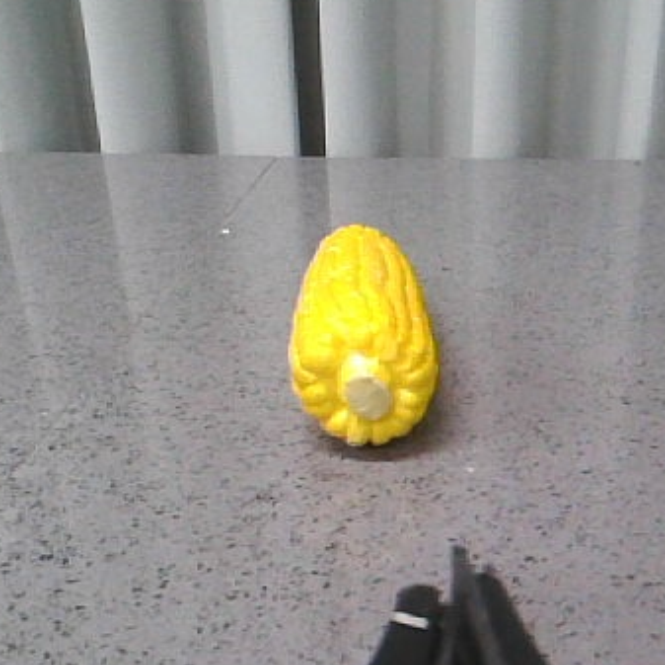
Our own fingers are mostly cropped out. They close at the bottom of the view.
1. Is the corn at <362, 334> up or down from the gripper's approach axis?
Down
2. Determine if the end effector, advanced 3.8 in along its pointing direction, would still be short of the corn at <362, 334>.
Yes
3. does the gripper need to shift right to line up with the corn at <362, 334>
No
